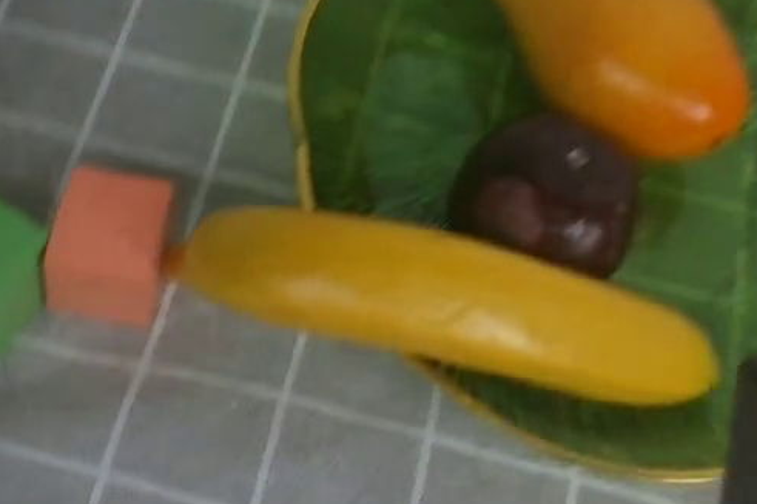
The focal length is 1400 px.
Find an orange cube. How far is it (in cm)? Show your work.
Position in the image: (110, 227)
Edge pixels: (95, 319), (121, 173)
Apparent size = sqrt((121 - 95)**2 + (319 - 173)**2) = 148 px
True size ~ 5.1 cm
Depth = focal length * true size / apparent size = 1400 * 5.1 / 148 = 48.2 cm
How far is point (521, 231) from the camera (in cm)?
46.3
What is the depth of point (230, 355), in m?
0.485
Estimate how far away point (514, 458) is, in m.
0.467
